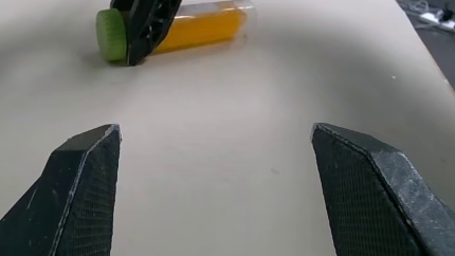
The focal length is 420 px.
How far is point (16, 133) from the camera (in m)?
0.217
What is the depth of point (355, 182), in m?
0.079
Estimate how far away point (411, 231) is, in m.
0.062
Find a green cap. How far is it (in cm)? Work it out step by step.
Location: (111, 37)
Edges: (110, 8), (113, 63)
Span in the image = sqrt((113 - 110)^2 + (63 - 8)^2) = 55 px
True span: about 3.5 cm
Distance from the camera = focal length * true span / span in the image = 420 * 3.5 / 55 = 26.7 cm
